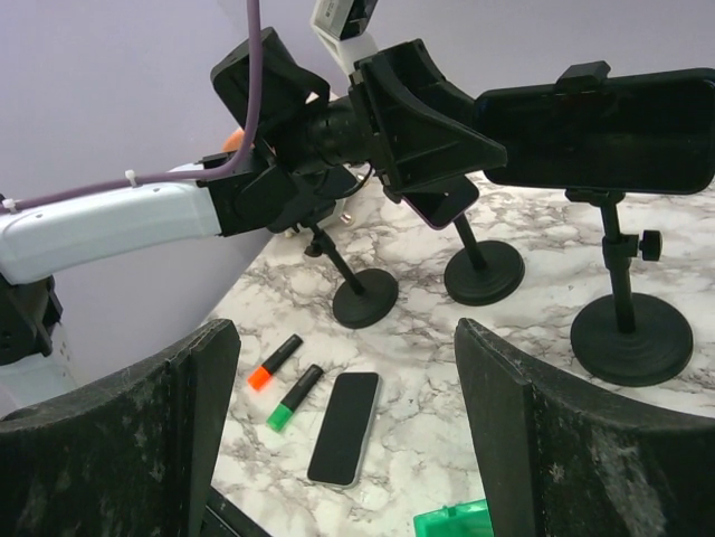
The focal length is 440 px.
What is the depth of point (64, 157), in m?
0.73
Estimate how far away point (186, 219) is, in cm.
36.8
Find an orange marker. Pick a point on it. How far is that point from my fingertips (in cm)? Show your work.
Where the fingertips would meet: pixel (343, 329), depth ≈ 14.9 cm
Orange marker: pixel (269, 368), depth ≈ 68.3 cm
Ahead = object depth − fingertip depth = 68.3 − 14.9 = 53.4 cm
Right of the fingertips ≈ -13.6 cm
Down from the fingertips ≈ 13.1 cm
Distance = √(ahead² + right² + down²) = √(53.4² + (-13.6)² + 13.1²) = 56.6 cm
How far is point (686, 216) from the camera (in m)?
0.54
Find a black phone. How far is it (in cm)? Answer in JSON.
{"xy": [631, 133], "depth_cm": 26.6}
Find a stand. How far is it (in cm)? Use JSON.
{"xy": [631, 340], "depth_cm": 44.7}
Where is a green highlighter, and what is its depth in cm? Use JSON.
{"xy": [465, 519], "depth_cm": 35.9}
